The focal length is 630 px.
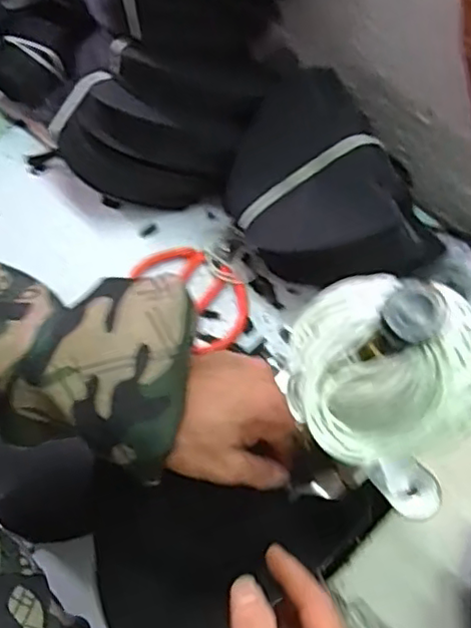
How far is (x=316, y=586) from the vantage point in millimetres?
320

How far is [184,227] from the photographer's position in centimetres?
66.2

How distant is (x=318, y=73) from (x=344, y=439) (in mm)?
456

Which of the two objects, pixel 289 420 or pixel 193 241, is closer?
pixel 289 420

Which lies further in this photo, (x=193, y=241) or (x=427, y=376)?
(x=193, y=241)

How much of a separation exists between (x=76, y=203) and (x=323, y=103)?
27.5cm

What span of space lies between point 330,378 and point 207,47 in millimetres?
451

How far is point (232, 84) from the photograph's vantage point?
598 mm

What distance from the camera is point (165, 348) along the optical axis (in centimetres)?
33.2

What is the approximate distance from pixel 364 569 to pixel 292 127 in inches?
15.11

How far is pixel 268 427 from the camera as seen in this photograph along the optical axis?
1.151 ft

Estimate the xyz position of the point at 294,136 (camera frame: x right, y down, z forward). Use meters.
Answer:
(0.051, -0.149, 0.577)

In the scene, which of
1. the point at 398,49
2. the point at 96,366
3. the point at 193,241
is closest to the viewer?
the point at 96,366

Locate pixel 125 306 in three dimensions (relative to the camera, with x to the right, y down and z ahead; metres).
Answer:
(-0.059, -0.002, 0.341)

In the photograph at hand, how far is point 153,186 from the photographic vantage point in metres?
0.632

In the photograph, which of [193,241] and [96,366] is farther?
[193,241]

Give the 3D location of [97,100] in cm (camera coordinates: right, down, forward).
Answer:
(-12.2, -18.3, 59.6)

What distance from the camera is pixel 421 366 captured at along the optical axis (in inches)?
8.65

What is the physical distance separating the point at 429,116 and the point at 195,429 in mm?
392

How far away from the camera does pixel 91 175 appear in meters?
0.635

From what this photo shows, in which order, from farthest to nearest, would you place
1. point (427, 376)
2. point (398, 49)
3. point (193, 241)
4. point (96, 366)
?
1. point (193, 241)
2. point (398, 49)
3. point (96, 366)
4. point (427, 376)

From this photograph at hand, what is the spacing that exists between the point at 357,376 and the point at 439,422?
3.6 cm

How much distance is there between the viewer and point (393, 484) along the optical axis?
0.399 meters
